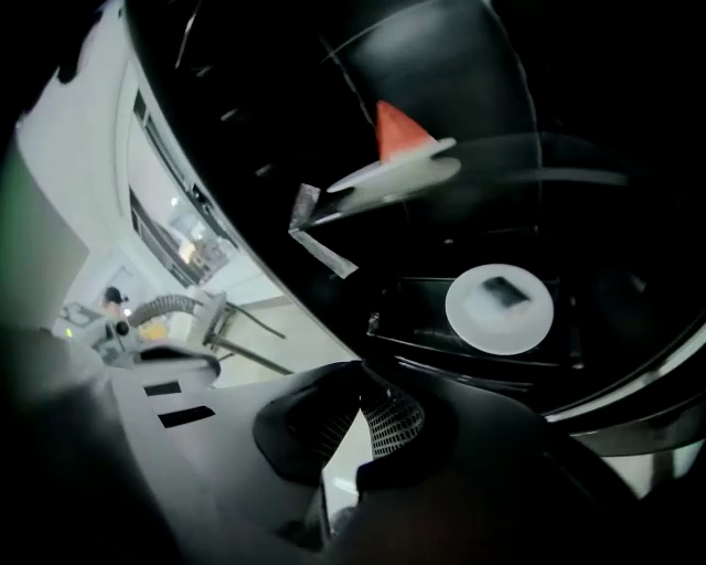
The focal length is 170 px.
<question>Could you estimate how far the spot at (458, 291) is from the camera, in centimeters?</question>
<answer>22.4</answer>
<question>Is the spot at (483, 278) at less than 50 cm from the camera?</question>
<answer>Yes</answer>
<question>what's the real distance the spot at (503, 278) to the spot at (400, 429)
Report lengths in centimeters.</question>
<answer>23.6</answer>
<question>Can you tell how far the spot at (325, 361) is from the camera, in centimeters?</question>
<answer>58.0</answer>
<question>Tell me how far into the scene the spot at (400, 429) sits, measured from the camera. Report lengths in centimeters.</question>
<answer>6.9</answer>
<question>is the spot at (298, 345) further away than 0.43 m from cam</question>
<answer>Yes</answer>
